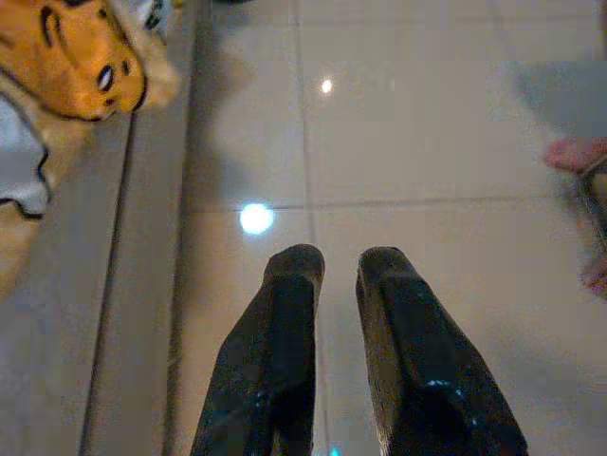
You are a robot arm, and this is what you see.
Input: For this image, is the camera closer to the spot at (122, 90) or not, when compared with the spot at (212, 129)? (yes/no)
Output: yes
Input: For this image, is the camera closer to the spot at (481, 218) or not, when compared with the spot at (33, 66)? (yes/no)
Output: no
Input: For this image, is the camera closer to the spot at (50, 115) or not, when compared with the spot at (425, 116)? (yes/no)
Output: yes
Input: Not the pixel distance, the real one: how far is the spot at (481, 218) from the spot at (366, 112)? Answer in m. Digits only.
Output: 0.340
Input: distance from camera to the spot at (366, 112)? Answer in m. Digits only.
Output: 0.877
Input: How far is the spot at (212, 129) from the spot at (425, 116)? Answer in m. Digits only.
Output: 0.480
